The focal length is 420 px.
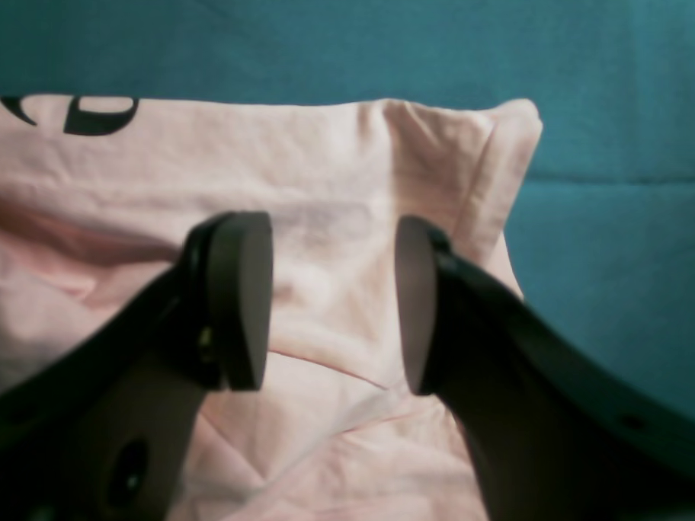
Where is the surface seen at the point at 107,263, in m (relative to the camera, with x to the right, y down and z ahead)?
(-0.107, 0.002, 0.181)

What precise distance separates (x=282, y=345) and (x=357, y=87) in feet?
0.465

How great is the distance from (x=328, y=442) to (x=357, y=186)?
0.402 feet

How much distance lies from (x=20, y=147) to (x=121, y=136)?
0.041m

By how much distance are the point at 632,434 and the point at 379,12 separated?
0.244 metres

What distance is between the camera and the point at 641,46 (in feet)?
0.849

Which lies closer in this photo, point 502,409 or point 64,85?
point 502,409

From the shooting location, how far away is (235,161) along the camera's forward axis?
0.642ft

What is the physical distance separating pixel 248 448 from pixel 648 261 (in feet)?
0.778

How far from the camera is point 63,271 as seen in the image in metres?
0.177

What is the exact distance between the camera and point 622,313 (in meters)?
0.237

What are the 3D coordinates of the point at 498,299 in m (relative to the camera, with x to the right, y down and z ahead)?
(0.027, 0.007, 0.077)

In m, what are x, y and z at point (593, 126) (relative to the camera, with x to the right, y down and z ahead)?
(0.141, -0.077, 0.247)

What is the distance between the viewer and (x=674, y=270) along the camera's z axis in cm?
24.6

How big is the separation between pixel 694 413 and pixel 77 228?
0.330 metres

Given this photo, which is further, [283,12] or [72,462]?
[283,12]

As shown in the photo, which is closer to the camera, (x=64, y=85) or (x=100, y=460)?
(x=100, y=460)

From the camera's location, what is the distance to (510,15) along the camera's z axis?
0.248m

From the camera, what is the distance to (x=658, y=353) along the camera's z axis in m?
0.238

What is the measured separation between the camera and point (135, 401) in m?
0.067

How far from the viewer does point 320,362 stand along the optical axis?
18.8 centimetres
